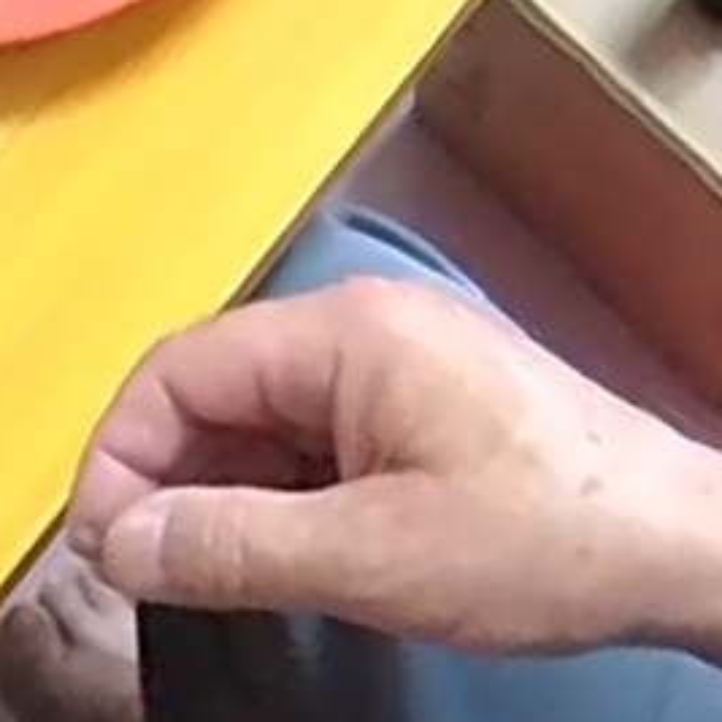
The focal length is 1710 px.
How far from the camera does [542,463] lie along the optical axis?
0.33 meters

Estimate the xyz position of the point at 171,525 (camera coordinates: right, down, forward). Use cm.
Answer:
(-3.8, 3.3, 35.2)

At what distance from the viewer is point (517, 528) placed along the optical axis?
12.90 inches

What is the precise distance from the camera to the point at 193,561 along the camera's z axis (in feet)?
1.15

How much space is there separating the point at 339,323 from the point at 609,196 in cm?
53.9

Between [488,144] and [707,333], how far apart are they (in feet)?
0.52

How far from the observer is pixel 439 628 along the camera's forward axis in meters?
0.33

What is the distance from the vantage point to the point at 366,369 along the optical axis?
1.125ft

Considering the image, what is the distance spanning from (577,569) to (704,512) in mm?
28

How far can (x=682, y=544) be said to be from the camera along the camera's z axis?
330 mm

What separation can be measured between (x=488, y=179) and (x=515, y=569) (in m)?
0.68

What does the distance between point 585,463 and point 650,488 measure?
0.01 metres

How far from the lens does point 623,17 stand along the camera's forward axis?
761 millimetres

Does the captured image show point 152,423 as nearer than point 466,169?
Yes

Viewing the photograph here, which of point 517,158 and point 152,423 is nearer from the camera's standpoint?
point 152,423

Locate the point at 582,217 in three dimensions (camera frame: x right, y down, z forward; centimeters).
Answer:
(12.0, -7.8, 92.7)

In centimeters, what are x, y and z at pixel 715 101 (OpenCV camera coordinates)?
(15.8, -11.5, 75.6)

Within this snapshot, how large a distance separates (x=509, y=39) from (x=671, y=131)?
0.09 m

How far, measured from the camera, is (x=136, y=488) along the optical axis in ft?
1.19

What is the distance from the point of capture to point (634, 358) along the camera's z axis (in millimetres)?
1042
